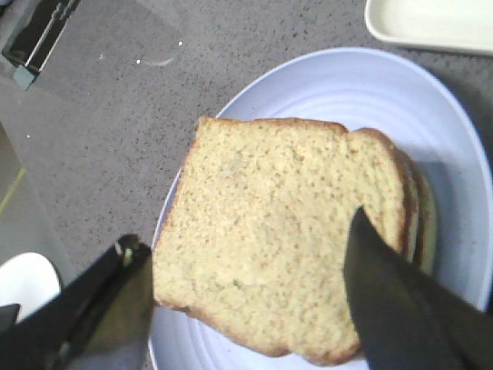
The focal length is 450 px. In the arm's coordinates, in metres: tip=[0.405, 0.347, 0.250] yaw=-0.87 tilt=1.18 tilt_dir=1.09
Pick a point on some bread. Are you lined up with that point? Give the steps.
Bread: at (250, 251)
Where the gripper would land if it went straight down: (451, 348)
Error right in the picture: about -0.063 m
Error up in the picture: about 0.045 m
Picture right, in the arm's axes = (cos(yaw), sin(yaw)) = (cos(-0.87), sin(-0.87)) = (0.645, -0.764)
Picture up, in the arm's axes = (-sin(yaw), cos(yaw)) = (0.764, 0.645)
Move = error right * picture right + error up * picture up = -0.063 * (0.645, -0.764) + 0.045 * (0.764, 0.645) = (-0.006, 0.077) m
New position = tip + move = (0.405, 0.347) + (-0.006, 0.077) = (0.399, 0.424) m
Distance to move = sqrt((-0.006)^2 + 0.077^2) = 0.077 m
Lined up (within 0.02 m)? 0.077 >= 0.02, so no
